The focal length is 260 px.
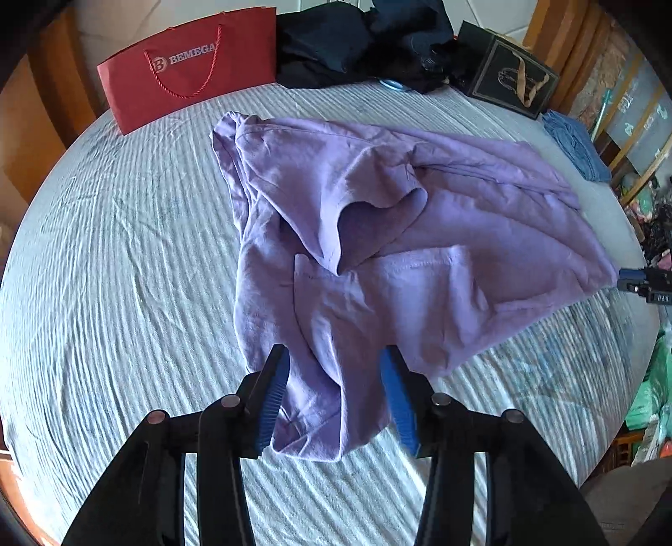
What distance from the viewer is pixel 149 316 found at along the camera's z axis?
6.46 inches

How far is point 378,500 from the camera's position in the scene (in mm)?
127

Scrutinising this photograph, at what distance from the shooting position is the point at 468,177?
0.826 feet

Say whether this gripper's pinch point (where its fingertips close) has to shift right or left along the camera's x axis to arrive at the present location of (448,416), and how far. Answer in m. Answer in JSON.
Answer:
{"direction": "right", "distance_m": 0.035}

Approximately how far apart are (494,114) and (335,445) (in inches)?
24.09

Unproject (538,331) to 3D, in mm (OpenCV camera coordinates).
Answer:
(195, 43, 186)

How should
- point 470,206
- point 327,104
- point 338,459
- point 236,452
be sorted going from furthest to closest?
point 327,104
point 470,206
point 338,459
point 236,452

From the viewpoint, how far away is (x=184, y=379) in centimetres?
15.0

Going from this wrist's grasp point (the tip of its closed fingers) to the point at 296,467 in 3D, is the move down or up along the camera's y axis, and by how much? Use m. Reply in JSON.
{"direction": "down", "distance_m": 0.081}

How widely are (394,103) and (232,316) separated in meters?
0.371

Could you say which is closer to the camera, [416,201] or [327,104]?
[416,201]

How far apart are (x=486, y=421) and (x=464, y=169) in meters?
0.277

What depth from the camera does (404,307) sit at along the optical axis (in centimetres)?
16.9

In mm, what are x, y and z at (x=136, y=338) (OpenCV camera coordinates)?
(-153, 41, 156)

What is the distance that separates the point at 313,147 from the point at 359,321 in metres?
0.171

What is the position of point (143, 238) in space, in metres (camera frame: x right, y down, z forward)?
(-0.175, -0.043, 0.191)

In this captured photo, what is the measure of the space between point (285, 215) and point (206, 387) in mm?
135

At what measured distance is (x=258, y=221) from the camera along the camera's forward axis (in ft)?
0.617

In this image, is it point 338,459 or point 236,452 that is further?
point 338,459

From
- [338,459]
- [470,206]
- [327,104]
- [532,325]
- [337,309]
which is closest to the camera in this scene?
[338,459]

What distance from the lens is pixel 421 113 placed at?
0.313 metres

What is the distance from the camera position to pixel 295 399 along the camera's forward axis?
14.1cm

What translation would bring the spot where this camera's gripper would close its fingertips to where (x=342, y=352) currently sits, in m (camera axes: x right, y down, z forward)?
(0.006, 0.004, 0.016)

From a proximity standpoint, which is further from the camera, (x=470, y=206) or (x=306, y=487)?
(x=470, y=206)

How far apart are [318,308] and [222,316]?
0.070m

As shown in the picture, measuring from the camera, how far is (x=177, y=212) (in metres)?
0.204

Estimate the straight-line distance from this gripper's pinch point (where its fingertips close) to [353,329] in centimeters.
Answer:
3.0
